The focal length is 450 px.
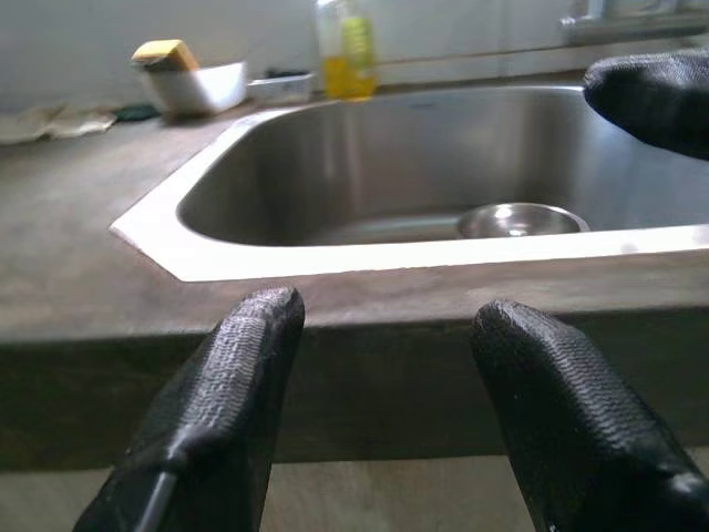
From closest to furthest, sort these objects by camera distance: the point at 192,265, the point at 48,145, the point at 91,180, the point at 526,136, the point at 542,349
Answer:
1. the point at 542,349
2. the point at 192,265
3. the point at 91,180
4. the point at 48,145
5. the point at 526,136

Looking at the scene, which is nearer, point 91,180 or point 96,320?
point 96,320

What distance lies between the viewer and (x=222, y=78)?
22.60 inches

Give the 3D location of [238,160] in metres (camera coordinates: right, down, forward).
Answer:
(-0.121, -0.106, 0.456)

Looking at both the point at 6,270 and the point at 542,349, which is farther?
the point at 6,270

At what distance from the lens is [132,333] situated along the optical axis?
0.165 meters

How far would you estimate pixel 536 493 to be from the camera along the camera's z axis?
75mm

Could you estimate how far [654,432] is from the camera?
2.37 inches

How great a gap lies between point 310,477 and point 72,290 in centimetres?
13.8

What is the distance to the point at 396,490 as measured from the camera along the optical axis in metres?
0.216

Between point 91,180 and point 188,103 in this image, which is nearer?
point 91,180

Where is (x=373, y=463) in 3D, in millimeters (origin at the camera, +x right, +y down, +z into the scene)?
(7, 90, 205)

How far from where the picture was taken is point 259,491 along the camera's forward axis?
2.71 inches

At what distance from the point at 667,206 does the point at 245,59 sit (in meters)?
0.573

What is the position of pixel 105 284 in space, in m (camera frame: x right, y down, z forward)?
(-0.115, 0.008, 0.204)

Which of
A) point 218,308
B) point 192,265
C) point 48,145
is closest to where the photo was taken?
point 218,308

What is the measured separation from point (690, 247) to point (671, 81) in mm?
77

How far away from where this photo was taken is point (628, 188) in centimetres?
51.6

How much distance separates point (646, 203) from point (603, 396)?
51.7cm

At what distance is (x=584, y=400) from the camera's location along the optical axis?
0.215ft

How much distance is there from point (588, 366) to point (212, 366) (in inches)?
2.27

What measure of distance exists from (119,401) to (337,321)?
99 mm

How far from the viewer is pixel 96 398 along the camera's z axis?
0.181 meters
